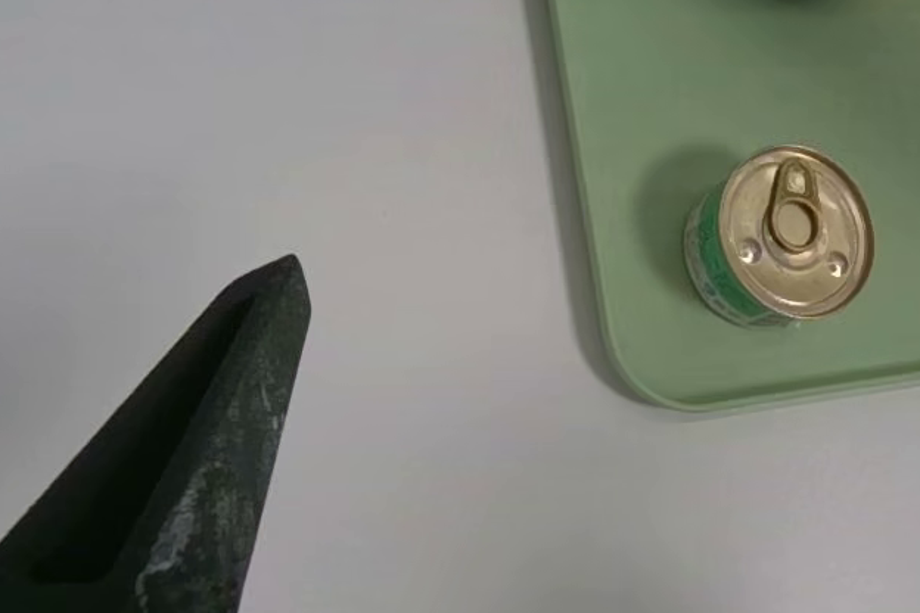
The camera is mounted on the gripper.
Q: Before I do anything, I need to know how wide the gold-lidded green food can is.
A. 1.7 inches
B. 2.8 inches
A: B. 2.8 inches
